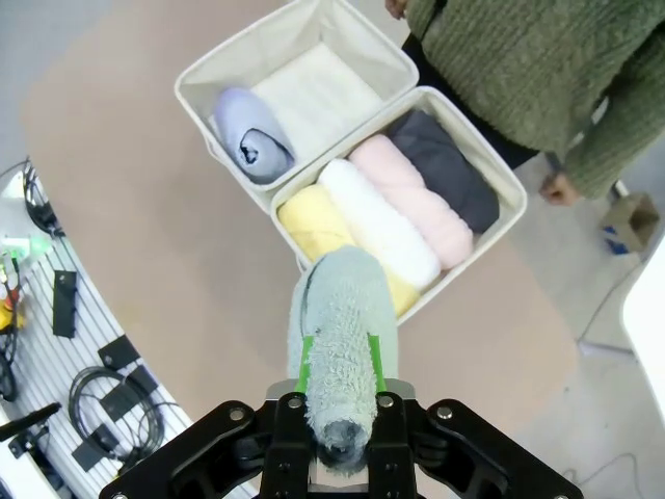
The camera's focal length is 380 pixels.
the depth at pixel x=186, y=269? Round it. 22 in
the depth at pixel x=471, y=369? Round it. 23 in
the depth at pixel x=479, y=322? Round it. 23 in
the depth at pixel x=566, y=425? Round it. 59 in
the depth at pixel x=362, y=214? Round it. 19 in
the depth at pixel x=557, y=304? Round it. 60 in
